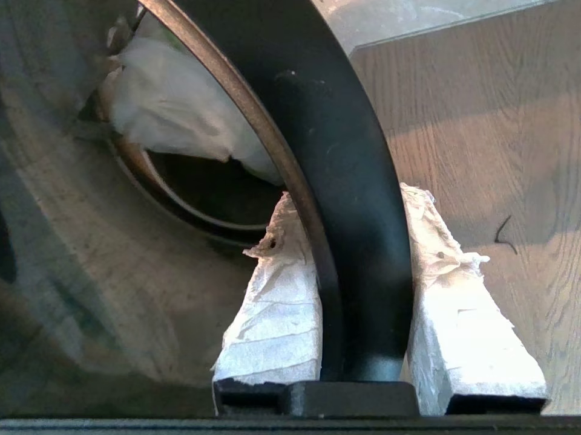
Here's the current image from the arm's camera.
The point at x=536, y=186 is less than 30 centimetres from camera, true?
No.
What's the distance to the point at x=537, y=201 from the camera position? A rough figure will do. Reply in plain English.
About 60 centimetres.
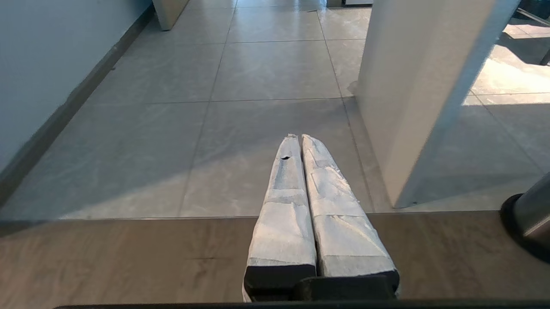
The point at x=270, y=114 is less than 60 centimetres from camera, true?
No.
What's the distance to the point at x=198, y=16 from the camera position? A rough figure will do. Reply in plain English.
About 209 centimetres.
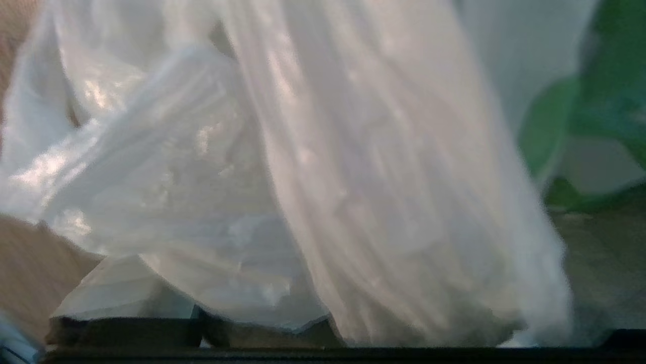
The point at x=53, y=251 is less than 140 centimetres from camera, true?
Yes.
